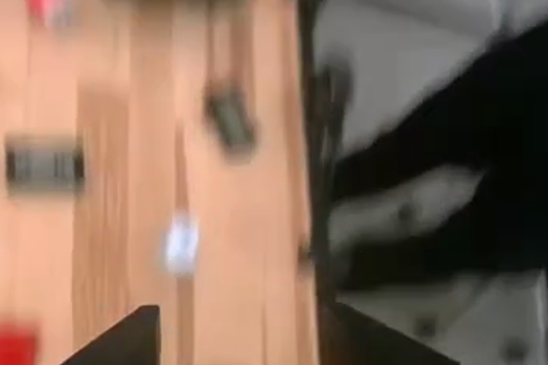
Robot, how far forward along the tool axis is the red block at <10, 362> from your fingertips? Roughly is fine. 24 centimeters
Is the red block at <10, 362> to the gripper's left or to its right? left
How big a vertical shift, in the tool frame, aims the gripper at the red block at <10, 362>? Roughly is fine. down: 17 centimeters
